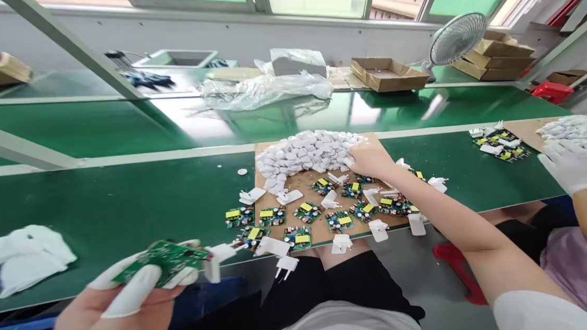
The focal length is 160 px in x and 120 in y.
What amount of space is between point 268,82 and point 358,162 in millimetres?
697

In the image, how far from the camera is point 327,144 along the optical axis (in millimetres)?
390

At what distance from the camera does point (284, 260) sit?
287 millimetres

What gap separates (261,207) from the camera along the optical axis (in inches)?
15.33

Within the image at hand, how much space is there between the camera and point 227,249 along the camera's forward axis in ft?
0.76

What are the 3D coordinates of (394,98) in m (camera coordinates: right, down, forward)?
(0.517, -0.461, 0.774)

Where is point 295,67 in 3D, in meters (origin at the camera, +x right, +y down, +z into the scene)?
(0.018, -0.570, 0.789)

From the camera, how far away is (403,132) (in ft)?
1.61

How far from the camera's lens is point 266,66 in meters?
1.00

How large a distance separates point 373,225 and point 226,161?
1.441 ft

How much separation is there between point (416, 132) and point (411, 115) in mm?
721

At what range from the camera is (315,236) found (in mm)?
322

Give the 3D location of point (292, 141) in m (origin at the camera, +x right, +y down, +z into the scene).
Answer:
(0.002, -0.075, 0.412)

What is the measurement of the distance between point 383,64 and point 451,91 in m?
0.58

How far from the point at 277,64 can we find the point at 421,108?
2.812ft

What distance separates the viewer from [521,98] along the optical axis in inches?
28.59

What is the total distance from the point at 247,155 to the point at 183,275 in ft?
1.23

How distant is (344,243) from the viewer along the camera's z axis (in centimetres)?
27.5
